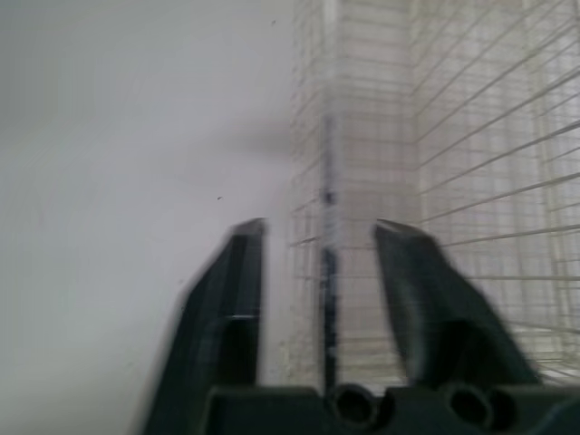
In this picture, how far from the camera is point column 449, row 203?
178mm
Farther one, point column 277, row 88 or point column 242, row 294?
point column 277, row 88
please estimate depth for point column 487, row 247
176mm
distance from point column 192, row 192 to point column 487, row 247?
146mm
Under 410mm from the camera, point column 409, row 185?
yes
